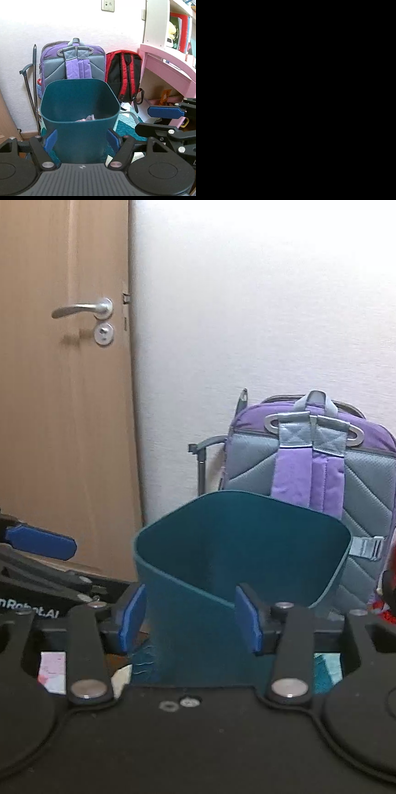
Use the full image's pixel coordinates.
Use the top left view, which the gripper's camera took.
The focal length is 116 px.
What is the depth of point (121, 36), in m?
0.61
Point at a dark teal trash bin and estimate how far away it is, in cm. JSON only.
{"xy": [80, 128], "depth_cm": 27.7}
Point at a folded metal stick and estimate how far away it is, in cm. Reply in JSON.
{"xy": [35, 90], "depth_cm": 65.0}
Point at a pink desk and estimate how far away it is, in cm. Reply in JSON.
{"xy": [173, 72], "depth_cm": 46.4}
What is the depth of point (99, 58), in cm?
49.0
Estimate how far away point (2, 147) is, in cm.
7.4
